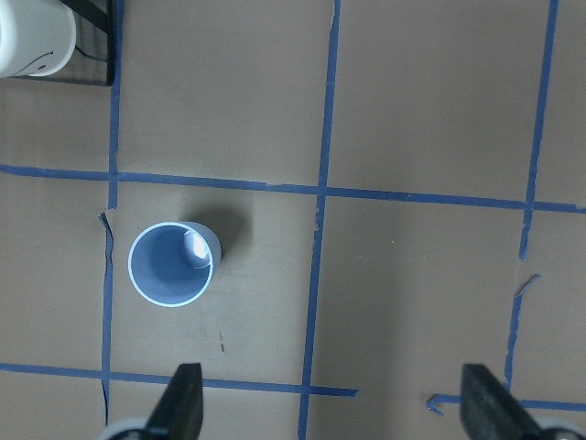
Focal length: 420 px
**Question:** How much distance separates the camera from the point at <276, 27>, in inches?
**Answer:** Relative to the camera, the point at <276, 27> sits at a depth of 18.6 in.

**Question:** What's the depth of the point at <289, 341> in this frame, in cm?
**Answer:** The distance from the camera to the point at <289, 341> is 50.6 cm.

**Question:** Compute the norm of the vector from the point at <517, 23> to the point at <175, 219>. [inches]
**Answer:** The Euclidean distance from the point at <517, 23> to the point at <175, 219> measures 17.6 in.

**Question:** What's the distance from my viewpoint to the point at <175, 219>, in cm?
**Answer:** In camera coordinates, the point at <175, 219> has a depth of 49.4 cm.

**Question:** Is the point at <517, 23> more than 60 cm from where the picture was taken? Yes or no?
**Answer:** no

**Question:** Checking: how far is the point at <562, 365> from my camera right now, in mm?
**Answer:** The camera sees the point at <562, 365> at a depth of 508 mm.

